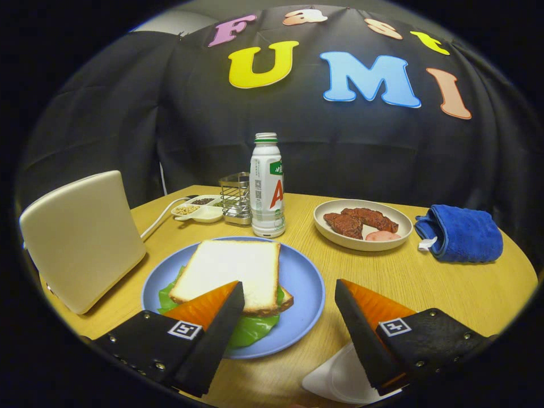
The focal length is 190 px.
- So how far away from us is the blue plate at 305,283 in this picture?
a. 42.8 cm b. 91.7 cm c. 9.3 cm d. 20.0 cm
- d.
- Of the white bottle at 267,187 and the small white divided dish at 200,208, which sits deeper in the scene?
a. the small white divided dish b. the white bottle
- a.
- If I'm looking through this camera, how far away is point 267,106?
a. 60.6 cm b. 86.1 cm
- a.
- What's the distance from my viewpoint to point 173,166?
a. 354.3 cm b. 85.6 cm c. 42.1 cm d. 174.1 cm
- b.
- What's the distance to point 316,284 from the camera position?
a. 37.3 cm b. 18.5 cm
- b.
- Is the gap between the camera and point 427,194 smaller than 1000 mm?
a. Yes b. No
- a.
